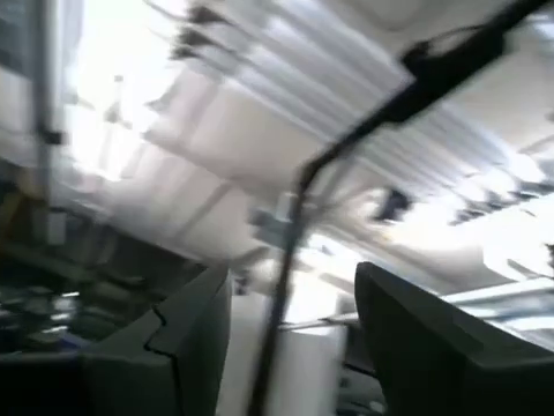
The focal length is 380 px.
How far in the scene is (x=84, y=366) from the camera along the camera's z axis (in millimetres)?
34

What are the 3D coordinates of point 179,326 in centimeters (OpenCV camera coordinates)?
(-1.8, 2.1, 6.6)

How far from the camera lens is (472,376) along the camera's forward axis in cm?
5.8

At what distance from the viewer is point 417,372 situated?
7.4 centimetres

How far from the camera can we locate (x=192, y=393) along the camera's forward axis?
66mm

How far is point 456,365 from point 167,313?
52 millimetres

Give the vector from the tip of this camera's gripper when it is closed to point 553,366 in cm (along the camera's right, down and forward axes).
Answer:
(2.6, -0.1, -6.5)

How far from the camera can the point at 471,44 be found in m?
0.648

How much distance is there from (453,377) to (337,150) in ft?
2.953

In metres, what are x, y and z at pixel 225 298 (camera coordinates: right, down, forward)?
(-0.012, 0.022, 0.089)

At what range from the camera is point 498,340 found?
63 millimetres

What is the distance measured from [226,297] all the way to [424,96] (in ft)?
2.437

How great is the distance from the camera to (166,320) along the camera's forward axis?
0.068m

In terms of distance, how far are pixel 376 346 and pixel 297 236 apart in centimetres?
83.5

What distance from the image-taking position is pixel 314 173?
3.297 feet

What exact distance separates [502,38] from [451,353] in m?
0.720

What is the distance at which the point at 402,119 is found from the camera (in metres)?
0.786

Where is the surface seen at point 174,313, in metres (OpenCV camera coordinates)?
(-0.020, 0.020, 0.071)
